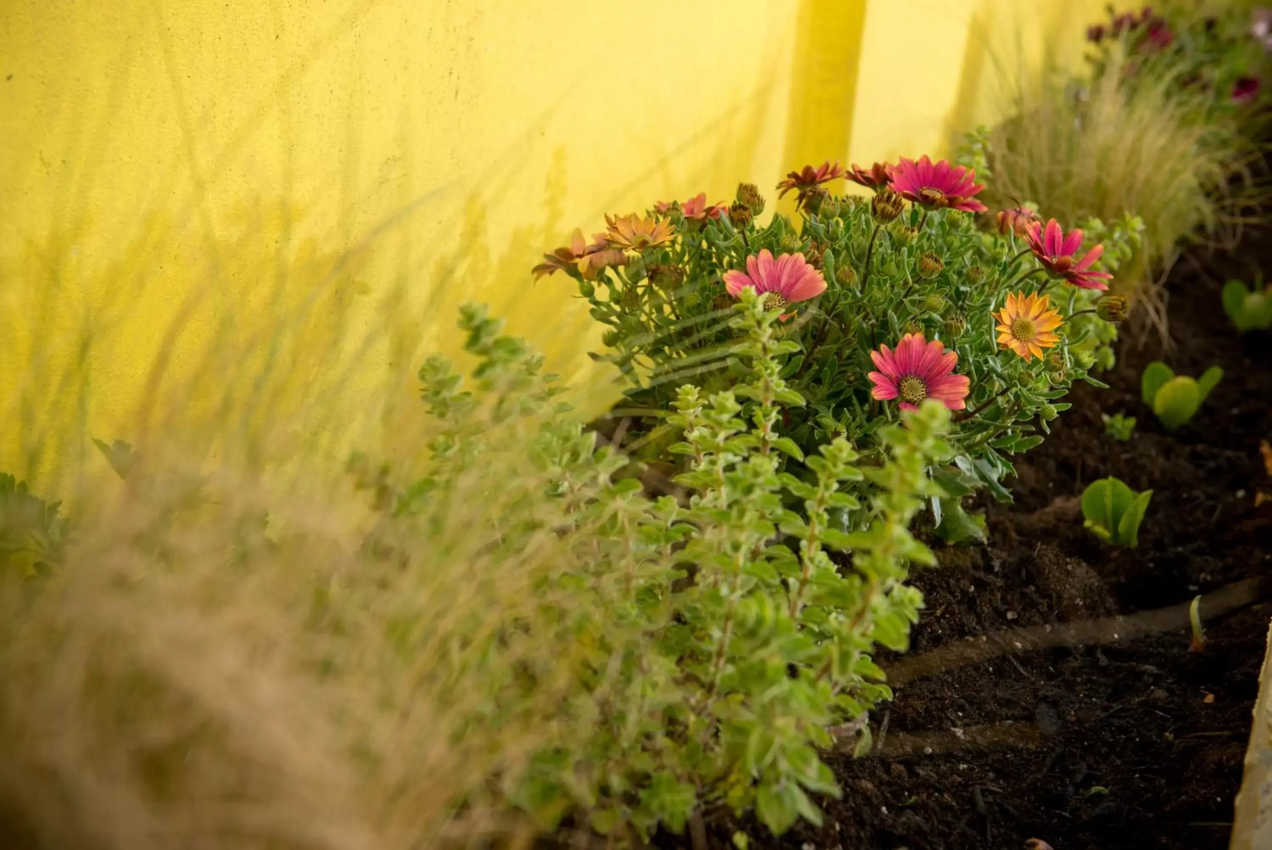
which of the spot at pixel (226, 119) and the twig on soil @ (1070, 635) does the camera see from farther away The twig on soil @ (1070, 635).
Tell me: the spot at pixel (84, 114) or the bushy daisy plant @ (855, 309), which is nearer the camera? The spot at pixel (84, 114).
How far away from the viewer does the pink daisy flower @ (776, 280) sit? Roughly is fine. Approx. 38 inches.
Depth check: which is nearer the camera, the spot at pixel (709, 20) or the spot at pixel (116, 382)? The spot at pixel (116, 382).
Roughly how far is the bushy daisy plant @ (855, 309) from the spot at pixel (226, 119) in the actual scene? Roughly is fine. Approx. 15 inches.
